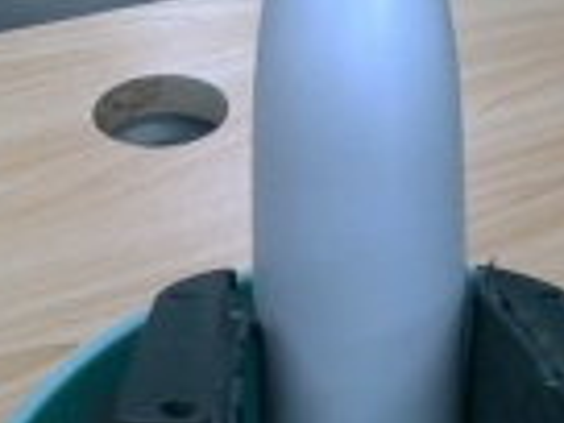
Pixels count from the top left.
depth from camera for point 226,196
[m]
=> Roughly 0.295 meters.
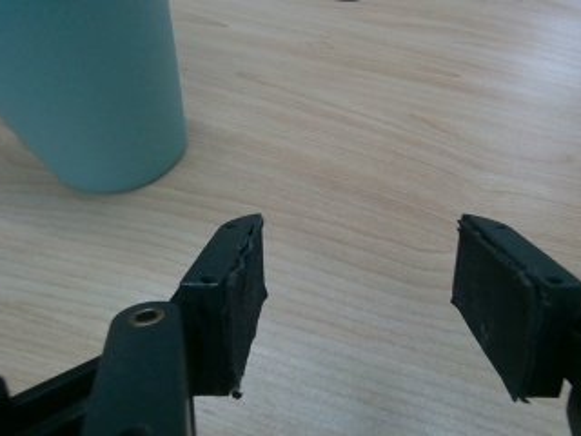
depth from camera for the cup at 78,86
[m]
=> Roughly 0.150 meters.
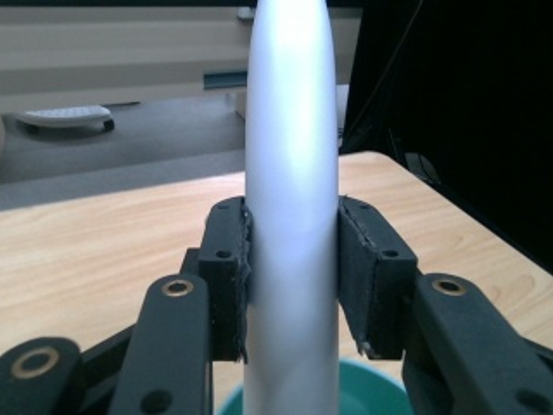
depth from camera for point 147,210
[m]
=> Roughly 0.367 meters.
